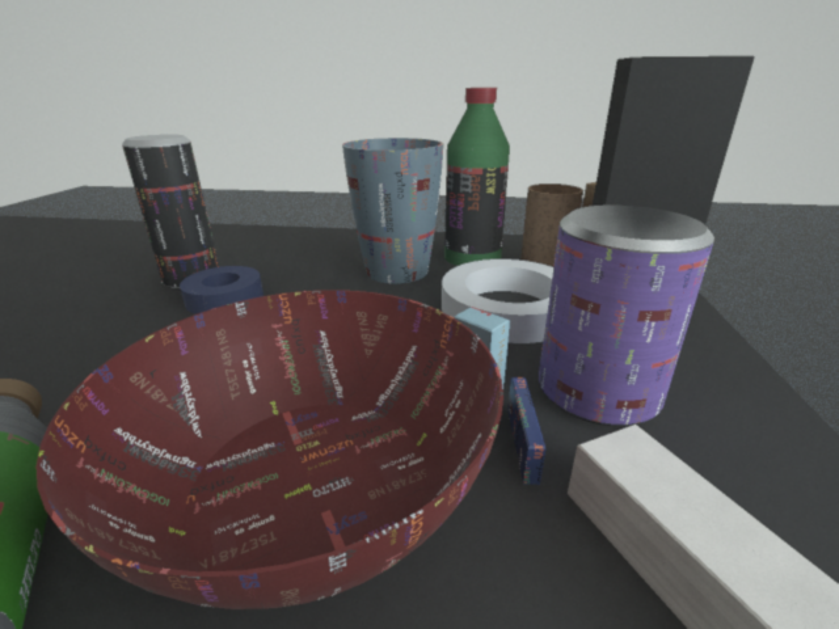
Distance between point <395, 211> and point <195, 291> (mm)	182
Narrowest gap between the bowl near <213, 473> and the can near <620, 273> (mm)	59
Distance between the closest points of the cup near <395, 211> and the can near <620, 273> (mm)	163
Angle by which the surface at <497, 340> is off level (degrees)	90
